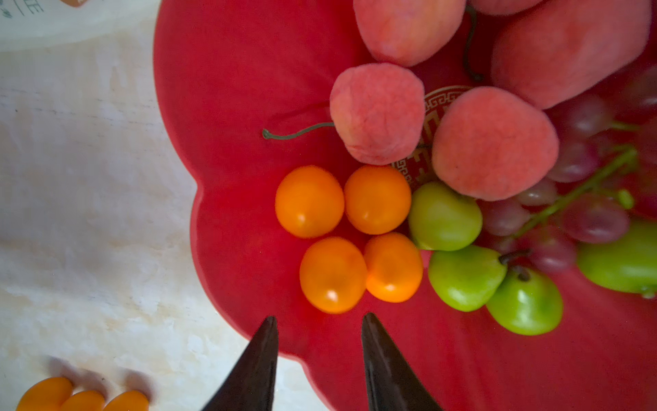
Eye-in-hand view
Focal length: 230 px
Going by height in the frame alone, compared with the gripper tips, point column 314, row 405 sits lower.
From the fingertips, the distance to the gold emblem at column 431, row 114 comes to 10.9 centimeters.
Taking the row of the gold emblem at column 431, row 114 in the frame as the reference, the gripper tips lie below it.
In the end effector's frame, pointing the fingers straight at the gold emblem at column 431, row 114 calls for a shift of 5.8 centimeters right and 7.0 centimeters up.
